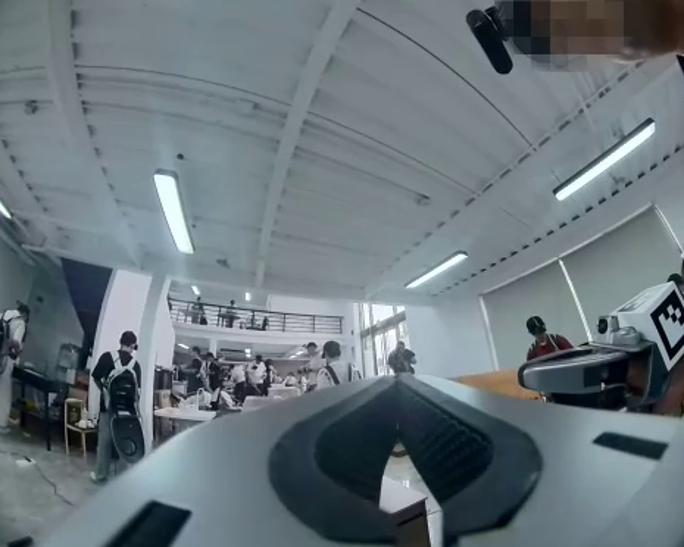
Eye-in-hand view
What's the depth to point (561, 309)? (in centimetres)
around 238.7 centimetres
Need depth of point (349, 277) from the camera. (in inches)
around 148.8 inches
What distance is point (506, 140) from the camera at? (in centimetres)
around 130.2 centimetres
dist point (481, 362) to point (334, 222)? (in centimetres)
around 367.6 centimetres
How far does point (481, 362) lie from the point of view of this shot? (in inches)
around 138.3 inches
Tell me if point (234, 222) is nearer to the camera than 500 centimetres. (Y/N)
Y
